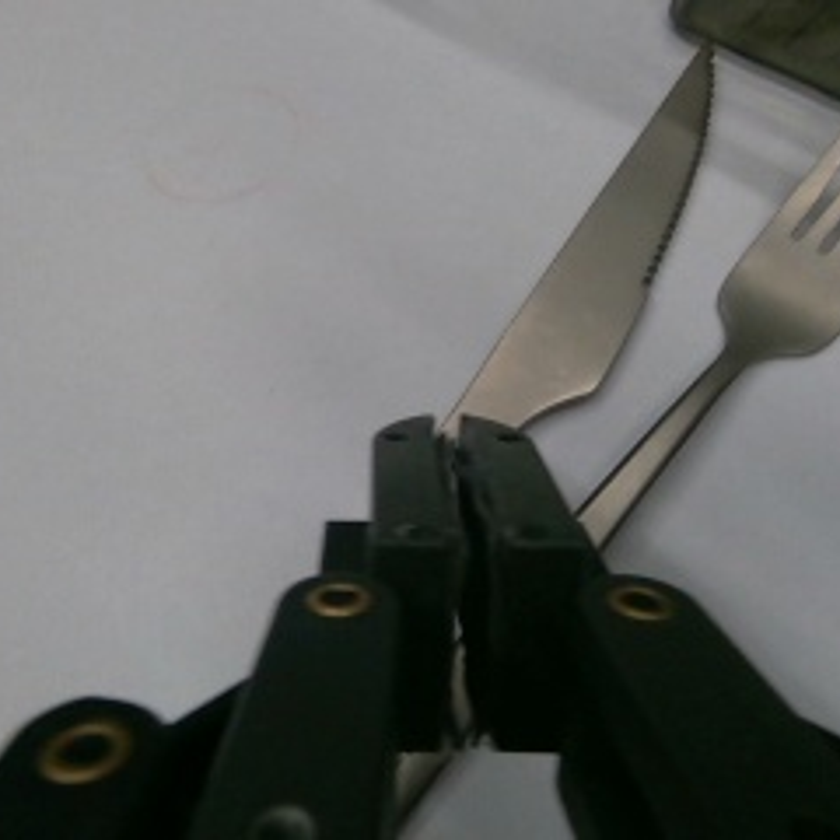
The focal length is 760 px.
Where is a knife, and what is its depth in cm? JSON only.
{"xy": [544, 369], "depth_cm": 14.4}
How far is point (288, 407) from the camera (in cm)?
14.9
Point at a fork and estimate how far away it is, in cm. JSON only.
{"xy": [813, 267], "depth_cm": 14.7}
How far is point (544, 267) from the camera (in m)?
0.156
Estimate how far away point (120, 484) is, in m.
0.146
